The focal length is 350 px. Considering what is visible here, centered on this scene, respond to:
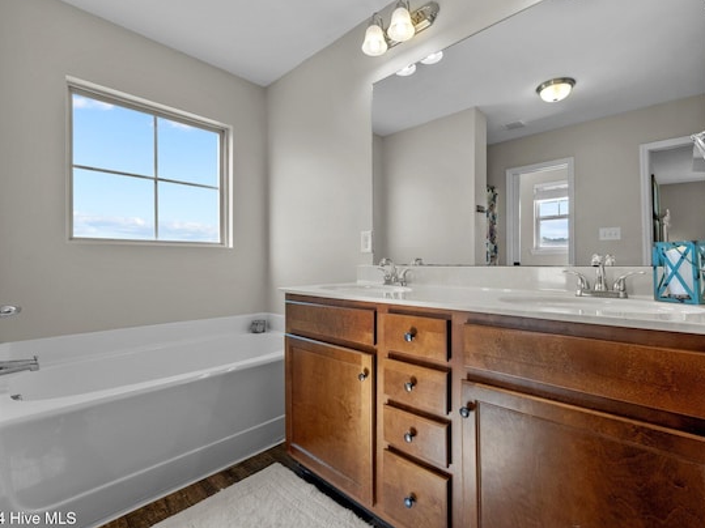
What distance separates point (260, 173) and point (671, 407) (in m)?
2.81

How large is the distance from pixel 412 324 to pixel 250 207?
2.06m

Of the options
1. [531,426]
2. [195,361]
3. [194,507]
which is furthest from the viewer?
[195,361]

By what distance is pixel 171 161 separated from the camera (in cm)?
259

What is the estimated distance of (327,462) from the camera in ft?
4.87

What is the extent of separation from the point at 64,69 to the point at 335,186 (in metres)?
1.59

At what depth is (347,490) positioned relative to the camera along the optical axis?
1.39 meters

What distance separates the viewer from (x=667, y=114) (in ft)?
3.61

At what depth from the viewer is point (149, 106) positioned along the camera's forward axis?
2.41 metres

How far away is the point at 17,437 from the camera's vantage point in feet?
4.30

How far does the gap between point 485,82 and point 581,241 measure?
818 millimetres

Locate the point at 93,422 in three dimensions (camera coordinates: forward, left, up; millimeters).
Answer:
(1464, 1016, -629)

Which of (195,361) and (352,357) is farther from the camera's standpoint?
(195,361)

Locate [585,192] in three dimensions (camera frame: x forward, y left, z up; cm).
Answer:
(127, -88, 27)

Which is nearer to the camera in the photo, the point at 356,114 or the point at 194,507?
the point at 194,507

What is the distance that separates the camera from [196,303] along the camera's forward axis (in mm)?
2555

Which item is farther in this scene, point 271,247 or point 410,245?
point 271,247

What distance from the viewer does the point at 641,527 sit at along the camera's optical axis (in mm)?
694

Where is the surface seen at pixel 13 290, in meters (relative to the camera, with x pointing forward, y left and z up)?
(1.90, 1.70, -0.14)

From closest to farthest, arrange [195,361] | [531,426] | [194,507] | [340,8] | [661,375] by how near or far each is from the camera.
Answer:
[661,375] < [531,426] < [194,507] < [340,8] < [195,361]

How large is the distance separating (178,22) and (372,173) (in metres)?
1.46

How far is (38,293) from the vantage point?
1.97 metres

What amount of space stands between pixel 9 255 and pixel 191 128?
1.32 metres
